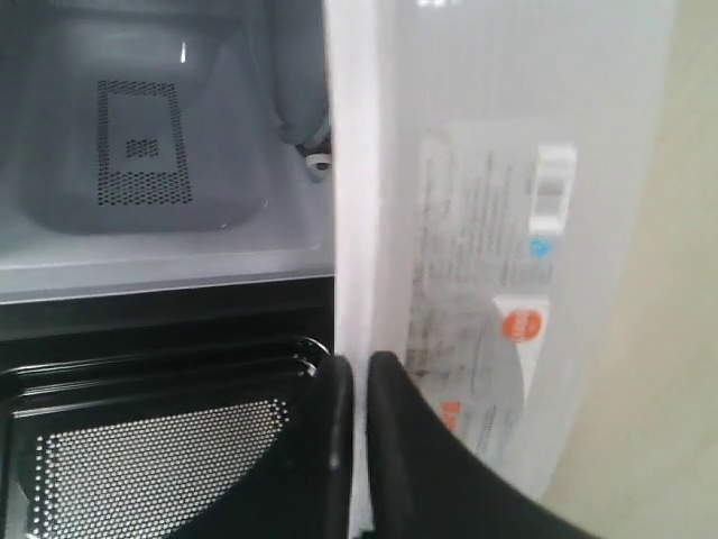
How far is the spot at pixel (64, 521) from where the picture was taken (millimeters)? No need to be exact. 237
Guess how far the spot at pixel (198, 171) is from the lens. Answer in millimeters. No need to be exact. 382
Find the depth of the spot at pixel (323, 162). Answer in millimeters. No need to be exact. 303
Can you tell if the spot at pixel (68, 349) is more than 110 millimetres away from the camera? Reply YES or NO. YES
Need depth of the spot at pixel (140, 344) from the camera. Answer in millimeters. No need to be exact. 274
